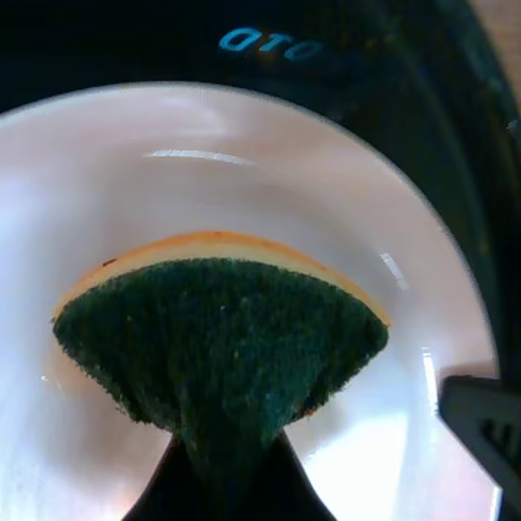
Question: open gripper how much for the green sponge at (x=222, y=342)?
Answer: 1.4 in.

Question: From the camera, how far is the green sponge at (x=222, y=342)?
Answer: 3.0 in.

